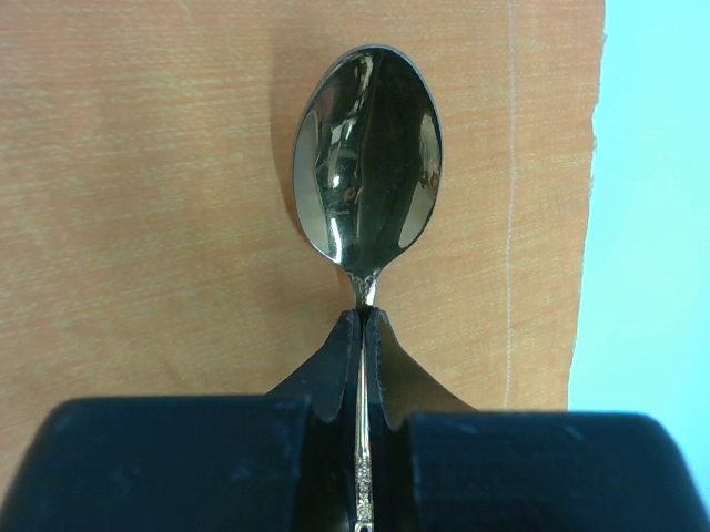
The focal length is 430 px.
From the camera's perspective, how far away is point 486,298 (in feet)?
0.585

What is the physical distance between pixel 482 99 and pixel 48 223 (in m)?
0.136

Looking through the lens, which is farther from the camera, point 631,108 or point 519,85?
point 631,108

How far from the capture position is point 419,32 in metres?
0.134

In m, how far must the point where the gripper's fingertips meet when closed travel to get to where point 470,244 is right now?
0.053

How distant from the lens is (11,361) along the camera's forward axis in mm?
110

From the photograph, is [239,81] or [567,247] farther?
[567,247]

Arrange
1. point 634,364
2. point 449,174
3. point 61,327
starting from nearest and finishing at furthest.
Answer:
point 61,327 → point 449,174 → point 634,364

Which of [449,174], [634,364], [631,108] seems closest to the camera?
[449,174]

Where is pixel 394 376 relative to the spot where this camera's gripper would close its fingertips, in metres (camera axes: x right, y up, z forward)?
(0.006, -0.003, -0.061)

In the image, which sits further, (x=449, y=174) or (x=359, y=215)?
(x=449, y=174)

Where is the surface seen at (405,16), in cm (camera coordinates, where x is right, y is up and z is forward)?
(1.4, 7.6, 13.1)

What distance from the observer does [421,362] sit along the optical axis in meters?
0.172

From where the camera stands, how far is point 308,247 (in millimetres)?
138

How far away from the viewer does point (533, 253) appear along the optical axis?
0.183 meters

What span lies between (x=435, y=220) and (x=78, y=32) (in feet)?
0.376

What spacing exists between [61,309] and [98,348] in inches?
0.56

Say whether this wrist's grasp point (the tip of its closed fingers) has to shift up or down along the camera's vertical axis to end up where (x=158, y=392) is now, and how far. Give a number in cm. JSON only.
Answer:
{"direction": "down", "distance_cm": 1.9}

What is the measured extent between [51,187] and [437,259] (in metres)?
0.120

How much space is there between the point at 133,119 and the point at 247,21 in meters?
0.039

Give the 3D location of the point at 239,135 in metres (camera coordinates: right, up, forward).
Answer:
(-0.034, 0.036, 0.119)

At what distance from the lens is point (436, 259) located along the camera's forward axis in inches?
6.36

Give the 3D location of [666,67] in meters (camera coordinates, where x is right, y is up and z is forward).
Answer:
(0.138, 0.090, 0.193)

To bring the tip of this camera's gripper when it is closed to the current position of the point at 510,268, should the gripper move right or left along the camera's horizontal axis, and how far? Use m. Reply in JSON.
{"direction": "right", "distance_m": 0.061}

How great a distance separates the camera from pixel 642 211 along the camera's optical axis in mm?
214

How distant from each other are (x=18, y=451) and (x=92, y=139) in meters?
0.086

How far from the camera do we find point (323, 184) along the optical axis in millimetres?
117
